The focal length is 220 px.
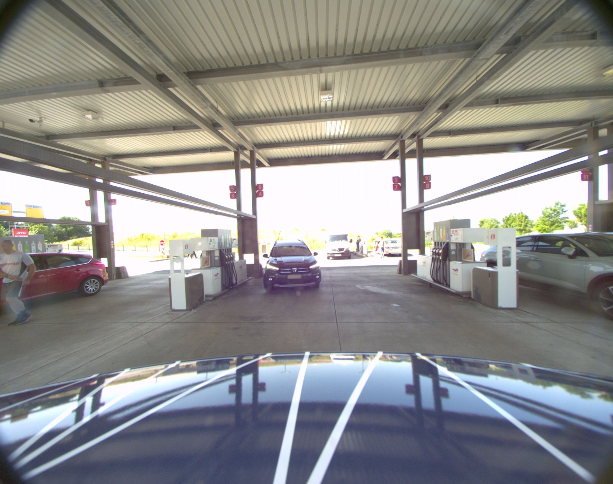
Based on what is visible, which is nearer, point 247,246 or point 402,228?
point 402,228

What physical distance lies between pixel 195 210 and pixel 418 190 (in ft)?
26.7

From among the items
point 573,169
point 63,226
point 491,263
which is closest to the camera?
point 573,169

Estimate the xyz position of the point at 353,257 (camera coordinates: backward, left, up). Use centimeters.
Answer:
(-1926, -410, -118)

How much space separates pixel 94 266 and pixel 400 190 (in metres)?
11.4

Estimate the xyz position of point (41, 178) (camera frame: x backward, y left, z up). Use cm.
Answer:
(-230, 285, 70)

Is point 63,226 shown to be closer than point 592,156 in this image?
No

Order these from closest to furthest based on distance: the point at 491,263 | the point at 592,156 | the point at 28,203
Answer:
the point at 592,156, the point at 491,263, the point at 28,203

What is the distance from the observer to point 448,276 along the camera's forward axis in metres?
5.87

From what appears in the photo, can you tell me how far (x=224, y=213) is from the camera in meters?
6.47

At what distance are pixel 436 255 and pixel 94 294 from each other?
10.8 m

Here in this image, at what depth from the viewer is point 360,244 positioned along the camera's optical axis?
20.2m

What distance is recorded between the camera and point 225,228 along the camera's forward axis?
60197mm

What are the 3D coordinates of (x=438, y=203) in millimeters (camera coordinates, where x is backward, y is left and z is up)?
(-5888, -3583, 1120)

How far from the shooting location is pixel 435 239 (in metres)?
6.49

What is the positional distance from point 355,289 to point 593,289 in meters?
5.00

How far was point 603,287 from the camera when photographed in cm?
369

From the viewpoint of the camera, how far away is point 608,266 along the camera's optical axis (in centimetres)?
375

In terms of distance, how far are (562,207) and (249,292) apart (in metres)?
39.8

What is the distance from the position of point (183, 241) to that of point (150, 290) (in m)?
47.8

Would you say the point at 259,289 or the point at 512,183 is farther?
the point at 259,289

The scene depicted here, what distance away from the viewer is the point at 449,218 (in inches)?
1326

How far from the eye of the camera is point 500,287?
4.23m
